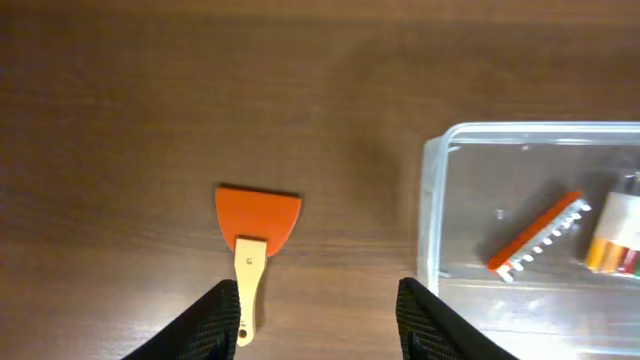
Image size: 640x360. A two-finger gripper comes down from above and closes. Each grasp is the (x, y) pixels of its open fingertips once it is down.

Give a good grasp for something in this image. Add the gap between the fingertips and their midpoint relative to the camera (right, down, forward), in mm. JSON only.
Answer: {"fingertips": [[511, 216], [548, 265]], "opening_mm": 69, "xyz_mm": [228, 66, 352]}

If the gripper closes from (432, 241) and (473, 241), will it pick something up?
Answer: No

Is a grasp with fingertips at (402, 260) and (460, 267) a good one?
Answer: Yes

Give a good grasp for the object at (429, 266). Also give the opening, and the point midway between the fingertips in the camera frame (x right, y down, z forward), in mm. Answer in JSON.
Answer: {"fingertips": [[403, 270], [456, 262]], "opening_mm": 58, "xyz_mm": [121, 96, 362]}

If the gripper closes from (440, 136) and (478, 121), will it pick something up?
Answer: No

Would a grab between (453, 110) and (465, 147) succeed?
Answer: Yes

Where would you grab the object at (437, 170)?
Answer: [[420, 184], [513, 134]]

